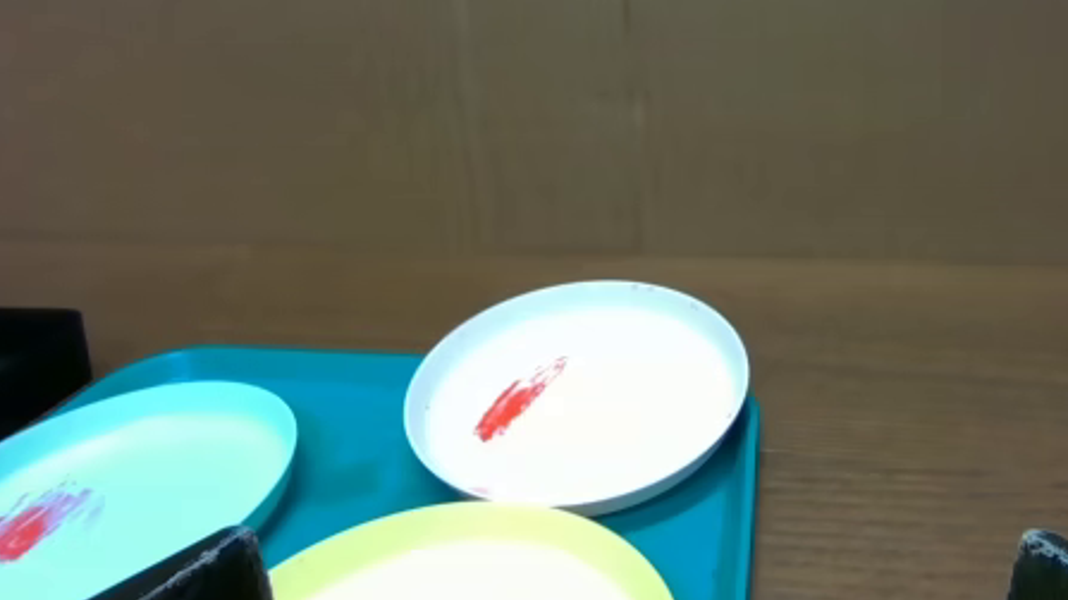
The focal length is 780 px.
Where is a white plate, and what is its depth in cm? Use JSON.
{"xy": [579, 390], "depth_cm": 44.2}
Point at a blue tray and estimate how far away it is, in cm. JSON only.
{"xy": [361, 481], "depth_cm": 40.2}
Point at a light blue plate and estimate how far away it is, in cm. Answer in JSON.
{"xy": [154, 467], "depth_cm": 42.0}
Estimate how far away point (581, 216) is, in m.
0.669
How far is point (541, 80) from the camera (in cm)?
62.8
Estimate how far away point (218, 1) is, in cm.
66.9
